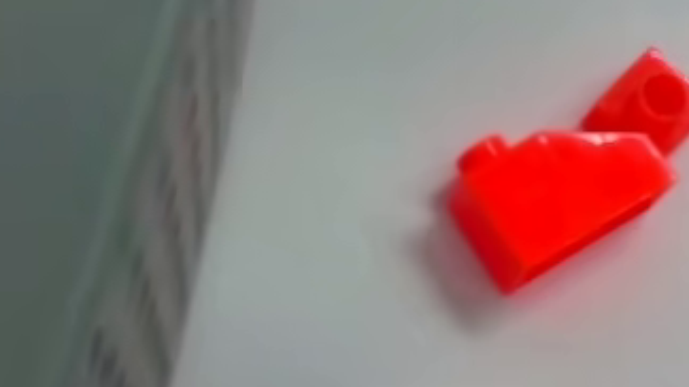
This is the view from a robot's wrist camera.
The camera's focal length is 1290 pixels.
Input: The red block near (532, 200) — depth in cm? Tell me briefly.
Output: Around 21.2 cm.
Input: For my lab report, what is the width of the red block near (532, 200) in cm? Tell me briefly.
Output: Somewhere near 2.0 cm.
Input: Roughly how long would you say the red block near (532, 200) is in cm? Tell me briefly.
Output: It's 3.3 cm long.
